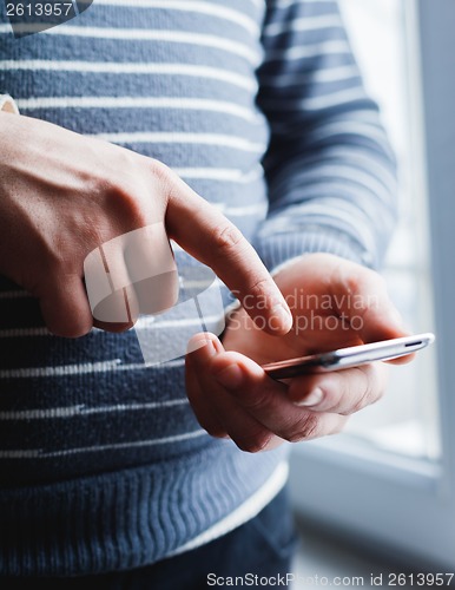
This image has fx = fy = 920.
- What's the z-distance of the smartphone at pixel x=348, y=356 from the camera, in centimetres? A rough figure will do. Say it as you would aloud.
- fifty-four centimetres
